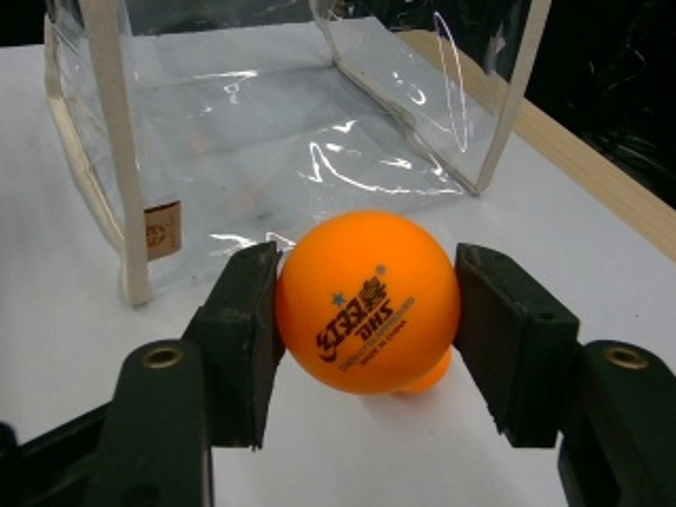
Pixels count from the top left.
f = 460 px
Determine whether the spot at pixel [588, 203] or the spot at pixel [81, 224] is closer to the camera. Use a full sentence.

In the comparison between the spot at pixel [588, 203] and the spot at pixel [81, 224], the closer to the camera is the spot at pixel [81, 224].

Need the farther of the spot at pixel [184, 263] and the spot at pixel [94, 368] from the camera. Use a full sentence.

Depth comparison of the spot at pixel [184, 263] and the spot at pixel [94, 368]: the farther is the spot at pixel [184, 263].

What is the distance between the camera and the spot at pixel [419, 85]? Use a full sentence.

Along the camera's viewing axis, the spot at pixel [419, 85] is 0.43 m out.

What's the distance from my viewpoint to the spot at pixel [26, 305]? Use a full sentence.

From the lens, the spot at pixel [26, 305] is about 0.22 m away.

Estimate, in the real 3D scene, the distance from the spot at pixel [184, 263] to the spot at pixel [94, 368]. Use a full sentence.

The 3D distance between the spot at pixel [184, 263] and the spot at pixel [94, 368] comes to 0.07 m.

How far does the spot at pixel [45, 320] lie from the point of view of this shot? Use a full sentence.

From where the picture was taken, the spot at pixel [45, 320] is about 0.22 m away.

